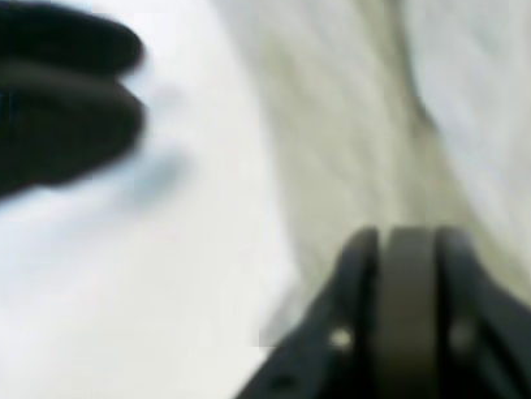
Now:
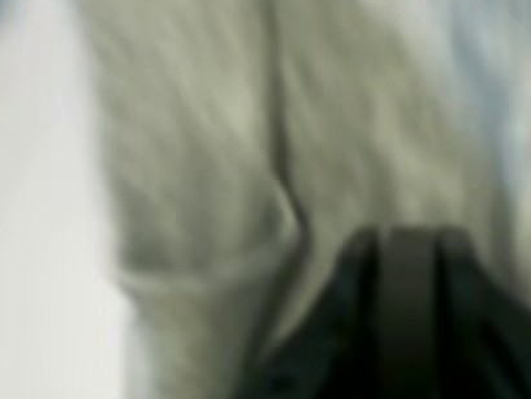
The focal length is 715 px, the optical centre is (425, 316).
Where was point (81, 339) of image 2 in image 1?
out of view
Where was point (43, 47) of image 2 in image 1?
[218, 214]
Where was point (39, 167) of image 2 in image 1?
[206, 310]
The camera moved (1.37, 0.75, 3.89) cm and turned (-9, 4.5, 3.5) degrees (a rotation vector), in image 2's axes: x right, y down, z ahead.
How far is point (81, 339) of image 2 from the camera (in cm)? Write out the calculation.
Same point in image 1: out of view, so can't triangulate
Depth by eye: about 20.3 cm
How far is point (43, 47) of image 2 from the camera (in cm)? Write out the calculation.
Same point in image 1: (218, 214)
Lens distortion: small
Without the rotation = (218, 214) rotated by (9, -4.5, -3.5) degrees = (137, 107)
Parallax in x = 137 - 43 = 94 px
Pixels from centre = 137 - 425 = -288 px
Depth = (focal length * move right - pixels from centre * move ahead) / parallax = (715 * 1.37 - (-288) * 3.89) / 94 = (979.55 - (-1120.32)) / 94 = 2099.87 / 94 = 22.3 cm
